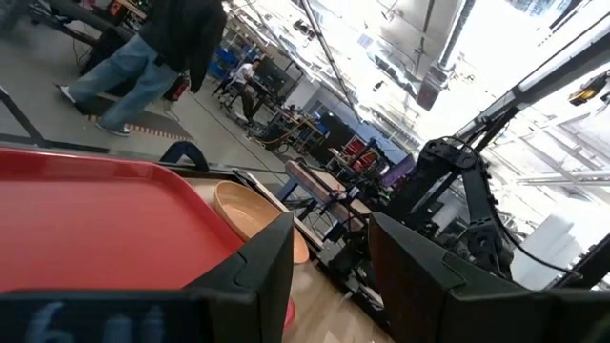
left/right distance from the fingertips to the tray at pixel 130,225
Answer in centimetres. Leave out the unit. Positive means right. -> -24.4
Determine if the end effector, advanced 18 centimetres along its pointing direction, would still be short of the tray at pixel 130,225. (yes/no) -> yes
